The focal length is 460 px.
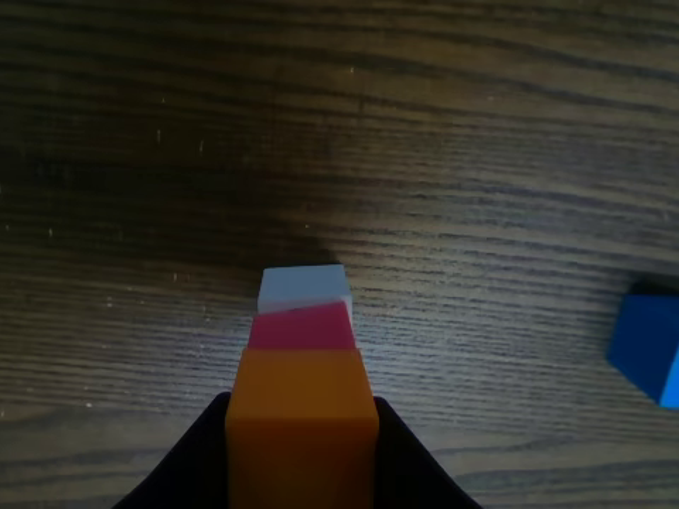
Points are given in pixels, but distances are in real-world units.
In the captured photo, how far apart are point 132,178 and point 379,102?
0.258 ft

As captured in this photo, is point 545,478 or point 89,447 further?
point 545,478

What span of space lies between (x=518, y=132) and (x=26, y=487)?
21.8 cm

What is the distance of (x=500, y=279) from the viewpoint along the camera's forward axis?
0.157 metres

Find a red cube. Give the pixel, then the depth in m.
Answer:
[302, 327], 0.112 m

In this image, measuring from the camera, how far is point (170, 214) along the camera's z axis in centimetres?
14.1

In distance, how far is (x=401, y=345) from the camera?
0.161 metres

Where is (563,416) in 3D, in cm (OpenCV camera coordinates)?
(8.2, 5.9, 17.6)

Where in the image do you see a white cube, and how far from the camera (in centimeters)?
[303, 287], 13.2 centimeters

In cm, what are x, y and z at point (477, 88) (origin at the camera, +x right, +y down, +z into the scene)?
(4.0, -4.9, 13.8)

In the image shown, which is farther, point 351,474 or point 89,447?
point 89,447

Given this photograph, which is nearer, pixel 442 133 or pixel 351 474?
pixel 351 474

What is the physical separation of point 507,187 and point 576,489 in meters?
0.126

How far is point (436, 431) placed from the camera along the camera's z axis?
173 mm

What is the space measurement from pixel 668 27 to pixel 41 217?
194 millimetres

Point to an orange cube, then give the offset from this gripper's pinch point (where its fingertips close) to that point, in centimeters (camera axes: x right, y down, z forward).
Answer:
[300, 410], offset (0.2, -0.8, -1.5)

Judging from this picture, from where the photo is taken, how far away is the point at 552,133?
144 mm

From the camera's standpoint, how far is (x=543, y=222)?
0.153m

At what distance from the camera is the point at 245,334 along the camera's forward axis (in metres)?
0.155

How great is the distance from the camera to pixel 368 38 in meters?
0.131
